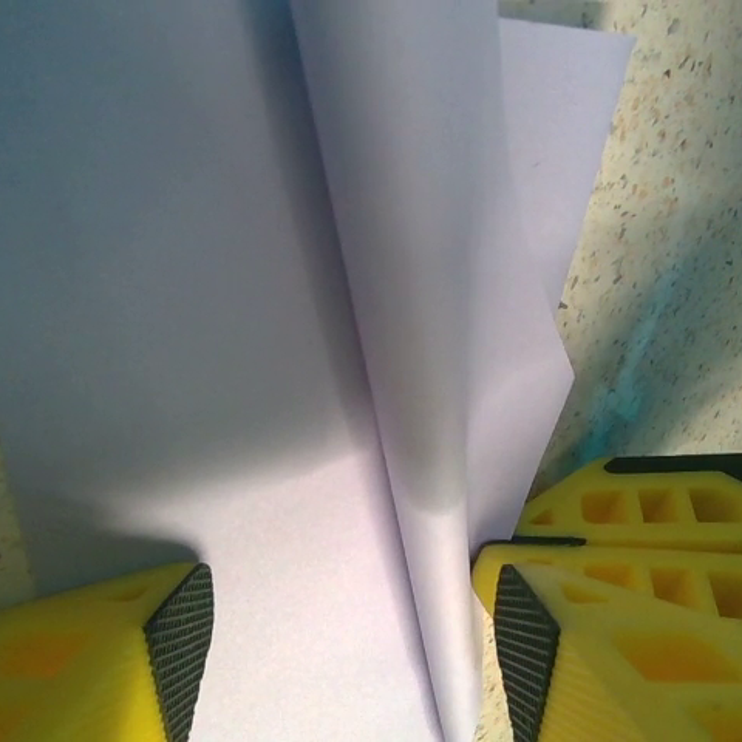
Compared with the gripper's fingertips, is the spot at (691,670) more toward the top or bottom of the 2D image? The spot at (691,670) is closer to the bottom edge than the gripper's fingertips.
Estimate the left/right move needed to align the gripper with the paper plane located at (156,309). 2.3 cm to the left or so.
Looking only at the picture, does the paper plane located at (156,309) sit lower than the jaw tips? No.
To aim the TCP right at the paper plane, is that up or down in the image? The answer is up.
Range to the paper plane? 7.0 cm.
